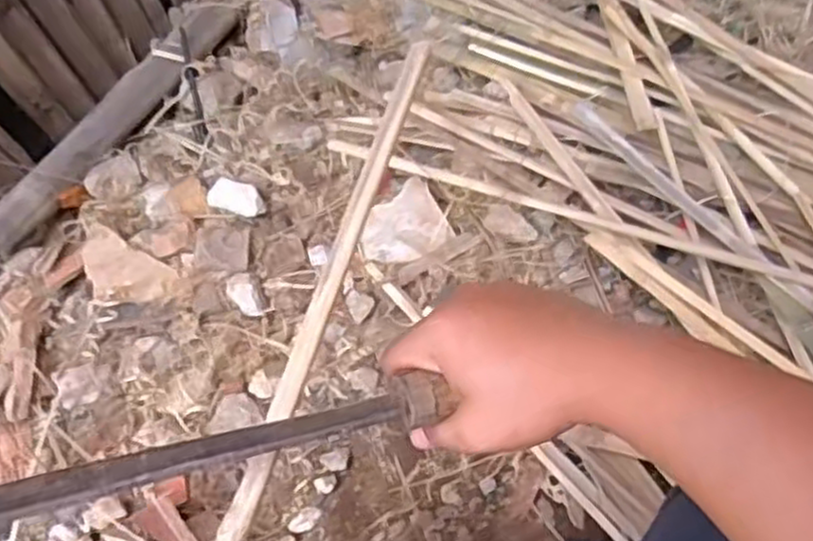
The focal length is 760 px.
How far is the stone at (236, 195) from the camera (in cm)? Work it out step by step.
Opposite edges: (207, 191), (266, 207)
Physical span: about 7.2 cm
Span in the image = sqrt((266 - 207)^2 + (207 - 191)^2) = 61 px
Depth = focal length * physical span / span in the image = 760 * 7.2 / 61 = 89.7 cm
